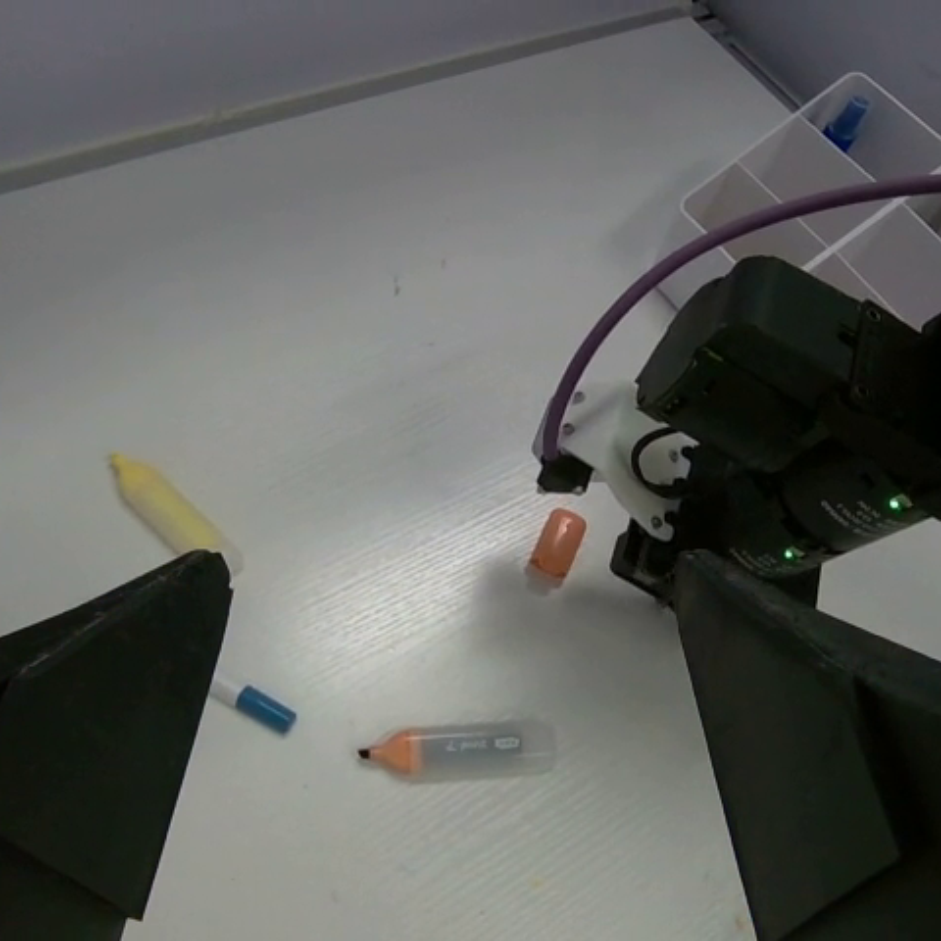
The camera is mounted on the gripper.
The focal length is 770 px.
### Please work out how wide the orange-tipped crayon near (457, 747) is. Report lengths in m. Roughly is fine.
approx. 0.03 metres

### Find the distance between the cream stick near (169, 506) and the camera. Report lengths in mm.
approx. 425 millimetres

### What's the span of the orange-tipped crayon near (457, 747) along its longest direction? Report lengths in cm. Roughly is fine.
approx. 10 centimetres

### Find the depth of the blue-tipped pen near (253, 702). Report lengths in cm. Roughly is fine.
approx. 39 centimetres

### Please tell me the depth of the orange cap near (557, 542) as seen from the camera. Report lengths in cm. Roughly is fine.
approx. 45 centimetres

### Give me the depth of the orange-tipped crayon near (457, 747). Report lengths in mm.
approx. 394 millimetres

